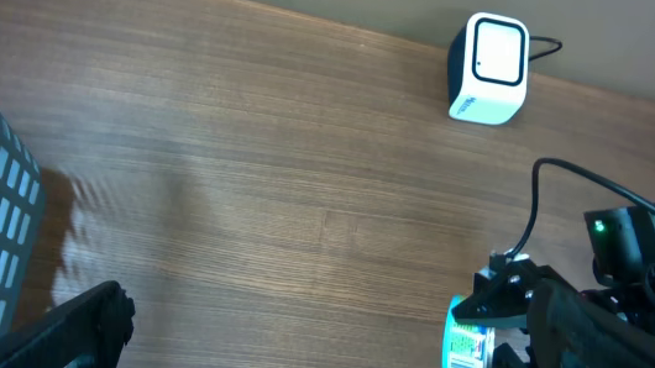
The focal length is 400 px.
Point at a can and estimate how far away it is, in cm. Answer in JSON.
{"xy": [465, 338], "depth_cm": 32.0}
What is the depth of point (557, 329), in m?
0.082
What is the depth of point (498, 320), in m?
0.310
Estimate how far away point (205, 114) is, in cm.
48.0
